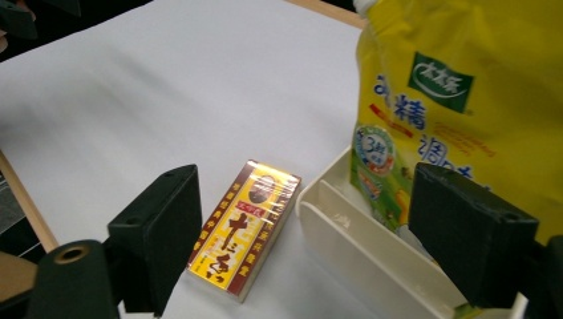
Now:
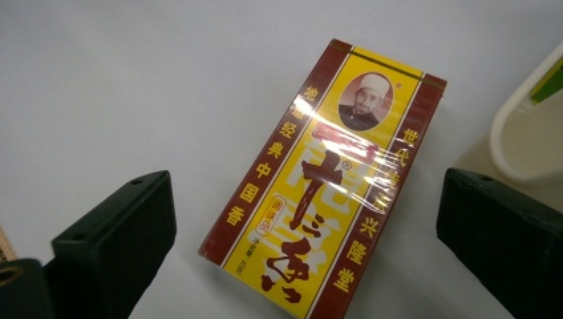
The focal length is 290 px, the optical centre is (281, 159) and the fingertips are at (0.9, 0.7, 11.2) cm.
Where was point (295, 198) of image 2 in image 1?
[224, 236]
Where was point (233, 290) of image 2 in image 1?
[193, 286]
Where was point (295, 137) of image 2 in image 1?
[227, 208]
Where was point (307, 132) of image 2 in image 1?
[233, 205]
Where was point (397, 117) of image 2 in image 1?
[276, 195]
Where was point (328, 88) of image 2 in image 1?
[244, 183]
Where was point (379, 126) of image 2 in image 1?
[267, 200]
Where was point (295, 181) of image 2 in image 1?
[225, 228]
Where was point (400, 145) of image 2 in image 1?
[276, 207]
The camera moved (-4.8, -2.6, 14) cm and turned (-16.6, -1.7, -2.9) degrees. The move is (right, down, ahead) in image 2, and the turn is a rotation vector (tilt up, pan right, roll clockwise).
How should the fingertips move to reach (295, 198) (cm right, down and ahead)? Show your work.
Match in image 1: (224, 236)
Lens distortion: small
With the camera's turn undone = (224, 236) rotated by (16.6, 1.7, 2.9) degrees = (233, 147)
Parallax in x = 233 − 295 = -62 px
Pixels from centre = 233 − 281 = -48 px
Depth = (focal length × move right − pixels from centre × move ahead) ÷ parallax = (290 × (-4.8) − (-48) × 14) ÷ (-62) = (-1392 − (-672)) ÷ (-62) = -720 ÷ (-62) = 11.6 cm
Right of the camera = (x − centre x) × depth ÷ focal length = (295 − 281) × 11.6 ÷ 290 = 0.6 cm
Down from the camera = (y − centre y) × depth ÷ focal length = (198 − 159) × 11.6 ÷ 290 = 1.6 cm
Offset = (right, down, depth) − fingertips = (0.6, 1.6, 11.6) − (0.9, 0.7, 11.2) = (-0.3, 0.9, 0.4) cm
Would closing now pinch that exact spot? yes
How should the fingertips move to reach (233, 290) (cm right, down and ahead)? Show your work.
Match in image 1: (193, 286)
Lens distortion: small
With the camera's turn undone = (193, 286) rotated by (16.6, 1.7, 2.9) degrees = (205, 190)
Parallax in y = 190 − 290 = -100 px
Pixels from centre = 190 − 159 = 31 px
Depth = (focal length × move down − pixels from centre × move ahead) ÷ parallax = (290 × (-2.6) − 31 × 14) ÷ (-100) = (-754 − 434) ÷ (-100) = -1188 ÷ (-100) = 11.9 cm
Right of the camera = (x − centre x) × depth ÷ focal length = (233 − 281) × 11.9 ÷ 290 = -2.0 cm
Down from the camera = (y − centre y) × depth ÷ focal length = (290 − 159) × 11.9 ÷ 290 = 5.4 cm
Offset = (right, down, depth) − fingertips = (-2.0, 5.4, 11.9) − (0.9, 0.7, 11.2) = (-2.9, 4.7, 0.7) cm
Would closing now pinch that exact spot? no
